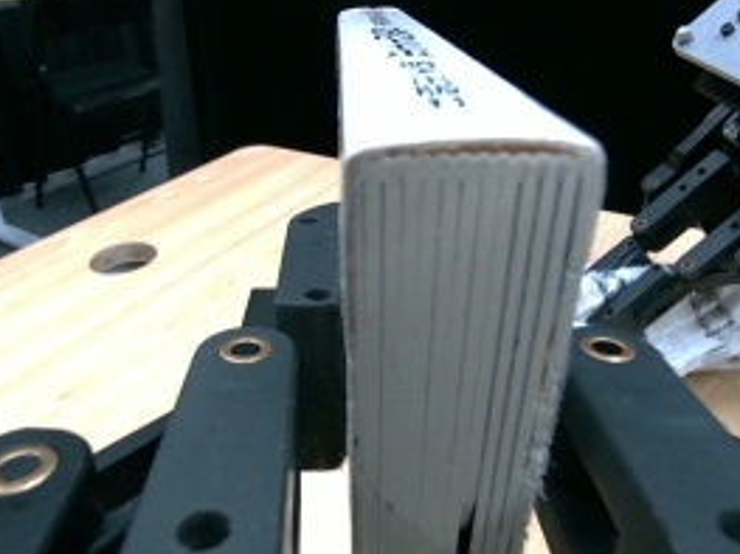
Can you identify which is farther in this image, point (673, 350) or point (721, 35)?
point (673, 350)

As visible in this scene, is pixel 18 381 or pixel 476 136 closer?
pixel 476 136

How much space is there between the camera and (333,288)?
95 millimetres

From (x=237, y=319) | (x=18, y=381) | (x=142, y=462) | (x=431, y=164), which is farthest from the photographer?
(x=237, y=319)

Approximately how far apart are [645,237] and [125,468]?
0.859 ft

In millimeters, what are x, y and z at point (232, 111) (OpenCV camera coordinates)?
(-350, -420, 1532)

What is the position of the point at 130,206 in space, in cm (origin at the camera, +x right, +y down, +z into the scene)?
(-21.4, -6.3, 53.8)

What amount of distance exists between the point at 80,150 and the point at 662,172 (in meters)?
1.915

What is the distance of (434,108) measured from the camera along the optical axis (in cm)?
6.2

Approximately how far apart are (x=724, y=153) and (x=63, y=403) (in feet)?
1.121

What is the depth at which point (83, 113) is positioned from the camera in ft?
5.705

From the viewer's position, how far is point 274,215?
0.519m

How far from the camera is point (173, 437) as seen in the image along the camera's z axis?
0.200ft

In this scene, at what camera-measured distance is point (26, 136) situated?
205.5cm

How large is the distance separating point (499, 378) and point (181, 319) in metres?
0.349

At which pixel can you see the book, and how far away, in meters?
(460, 358), 0.060 meters

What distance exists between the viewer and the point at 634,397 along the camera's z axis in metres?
0.068

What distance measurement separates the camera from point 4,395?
322 millimetres
